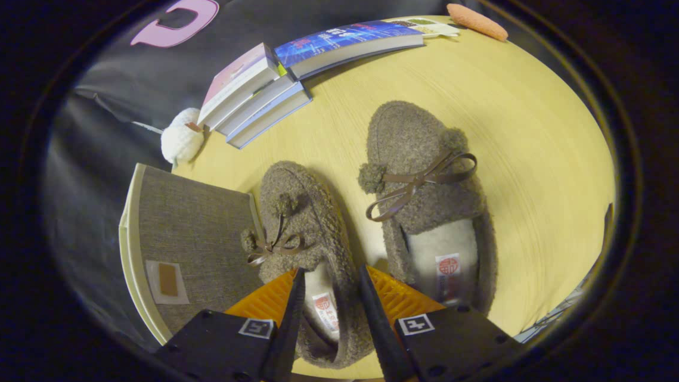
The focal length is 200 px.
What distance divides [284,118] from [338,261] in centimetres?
26.8

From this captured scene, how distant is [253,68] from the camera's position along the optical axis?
23.5 cm

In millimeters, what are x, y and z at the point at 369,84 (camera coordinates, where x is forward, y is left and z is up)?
(253, -47, 186)

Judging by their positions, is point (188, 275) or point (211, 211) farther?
point (211, 211)

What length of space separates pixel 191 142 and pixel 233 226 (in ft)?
1.108

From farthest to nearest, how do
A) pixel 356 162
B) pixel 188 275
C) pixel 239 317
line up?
pixel 356 162 > pixel 188 275 > pixel 239 317

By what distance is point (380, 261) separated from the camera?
7.20 inches

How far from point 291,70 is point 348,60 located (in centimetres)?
9.5

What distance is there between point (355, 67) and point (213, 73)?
1.887 ft

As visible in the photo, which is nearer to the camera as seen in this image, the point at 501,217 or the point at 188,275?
the point at 188,275

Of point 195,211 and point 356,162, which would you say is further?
point 356,162

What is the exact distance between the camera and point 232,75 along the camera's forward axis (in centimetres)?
26.8

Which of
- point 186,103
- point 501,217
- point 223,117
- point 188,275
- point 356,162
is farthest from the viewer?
point 186,103

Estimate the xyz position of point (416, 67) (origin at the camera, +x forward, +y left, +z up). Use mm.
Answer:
(232, -124, 228)

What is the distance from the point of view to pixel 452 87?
203 millimetres

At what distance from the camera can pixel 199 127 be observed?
391 millimetres

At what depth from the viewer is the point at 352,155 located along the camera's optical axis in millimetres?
231

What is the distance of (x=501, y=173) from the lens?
0.155 metres

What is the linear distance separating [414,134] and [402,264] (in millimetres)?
107

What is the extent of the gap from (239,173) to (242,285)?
21.7 cm

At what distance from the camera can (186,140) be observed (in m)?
0.347

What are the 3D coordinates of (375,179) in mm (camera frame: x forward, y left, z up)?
(143, -27, 10)

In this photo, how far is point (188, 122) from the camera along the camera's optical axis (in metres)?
0.356
